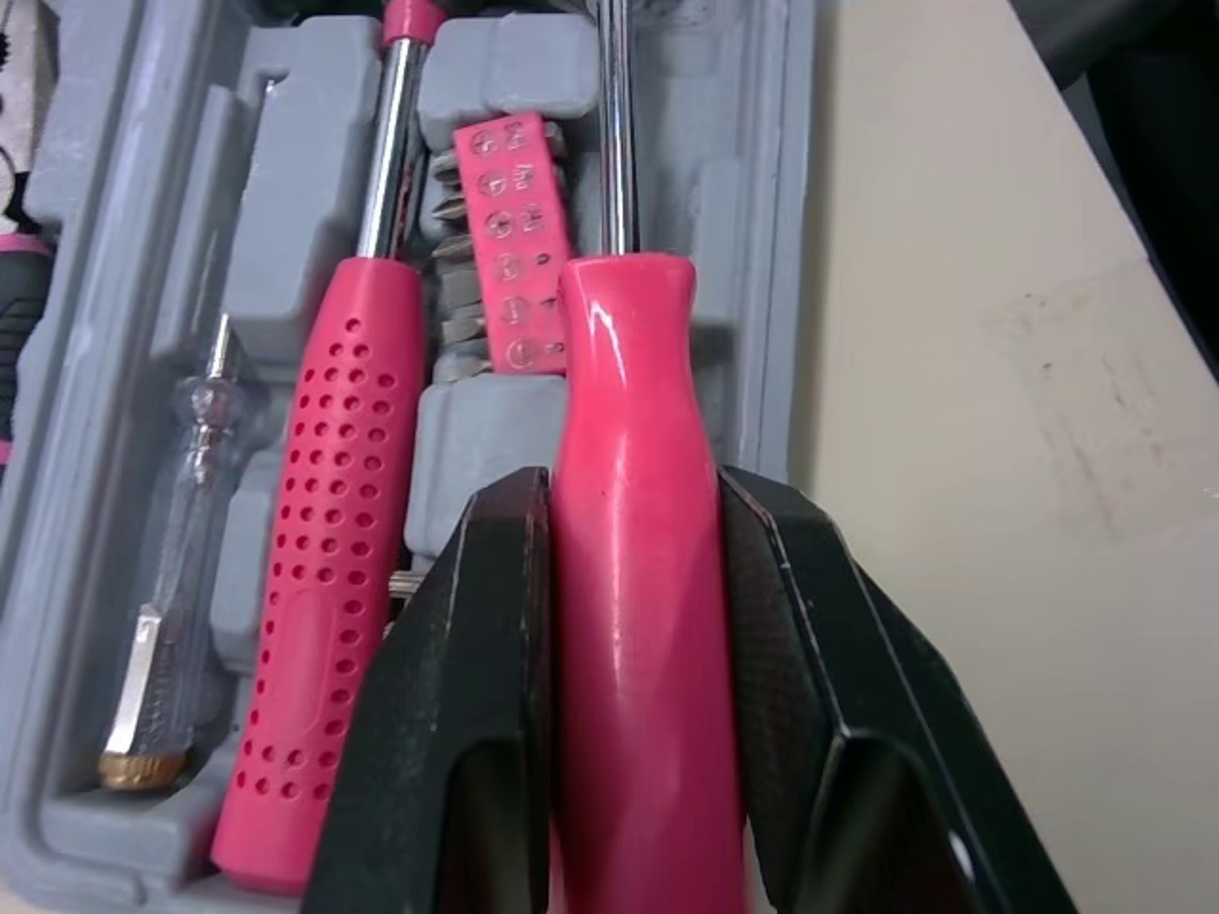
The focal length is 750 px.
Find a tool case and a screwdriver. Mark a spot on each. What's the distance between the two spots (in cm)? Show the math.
Tool case: pixel (197, 191), depth ~ 12.9 cm
Screwdriver: pixel (345, 484), depth ~ 11.1 cm
Offset across the image ~ 6.0 cm
Depth offset = 12.9 - 11.1 = 1.8 cm
Total distance = sqrt(offset across the image**2 + depth offset**2) = sqrt(6.0**2 + 1.8**2) = 6.3 cm
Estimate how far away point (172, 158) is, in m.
0.13
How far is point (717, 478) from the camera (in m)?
0.09
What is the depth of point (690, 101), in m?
0.14
